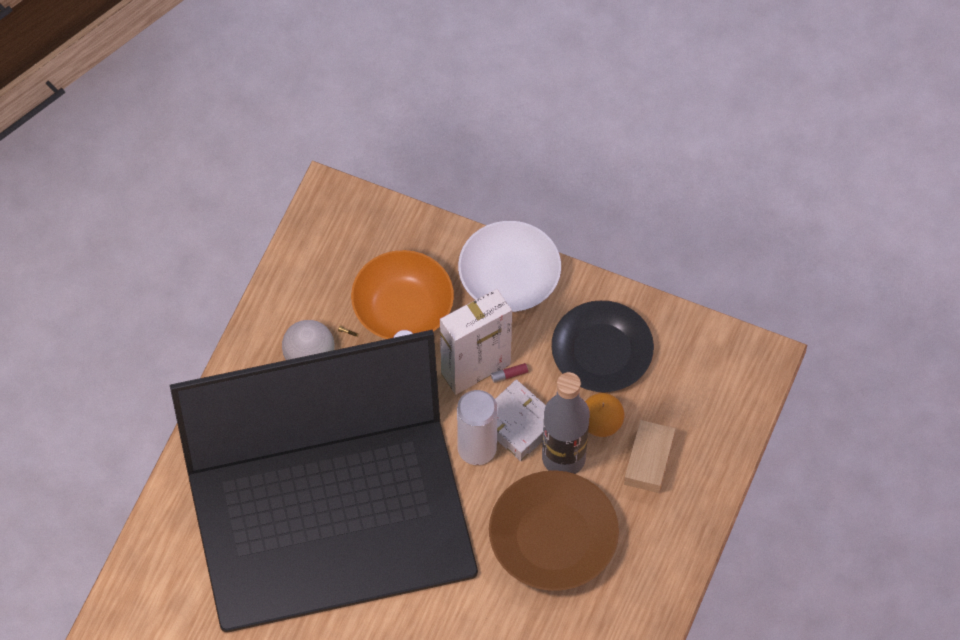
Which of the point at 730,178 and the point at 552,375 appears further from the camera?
the point at 730,178

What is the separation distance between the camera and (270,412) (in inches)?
159.94

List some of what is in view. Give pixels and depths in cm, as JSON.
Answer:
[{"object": "box", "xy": [476, 341], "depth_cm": 410.0}, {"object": "bottle", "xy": [565, 427], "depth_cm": 402.3}]

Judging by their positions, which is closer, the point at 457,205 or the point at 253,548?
the point at 253,548

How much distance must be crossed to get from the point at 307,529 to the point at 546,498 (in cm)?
32.4

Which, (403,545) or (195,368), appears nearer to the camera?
(403,545)

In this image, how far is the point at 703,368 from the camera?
4228 millimetres

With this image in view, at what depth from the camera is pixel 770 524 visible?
193.93 inches

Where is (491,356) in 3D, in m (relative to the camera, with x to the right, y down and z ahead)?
(0.016, 0.050, 4.169)

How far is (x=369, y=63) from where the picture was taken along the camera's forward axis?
531.4cm

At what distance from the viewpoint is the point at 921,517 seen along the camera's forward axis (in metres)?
4.932

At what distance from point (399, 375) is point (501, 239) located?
333 millimetres

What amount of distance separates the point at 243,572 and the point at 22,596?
89.6 cm

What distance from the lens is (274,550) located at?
4092 mm

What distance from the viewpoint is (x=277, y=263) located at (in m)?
4.300

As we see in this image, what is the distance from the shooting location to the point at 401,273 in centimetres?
428.1

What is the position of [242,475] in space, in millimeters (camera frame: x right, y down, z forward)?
(-320, 210, 4141)

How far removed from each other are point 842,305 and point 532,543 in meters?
1.176
